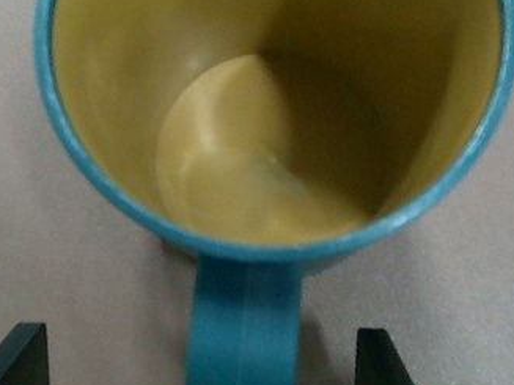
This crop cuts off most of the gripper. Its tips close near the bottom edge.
Fingertips to the loop handle at 241,343, what's the distance? 0.074 m
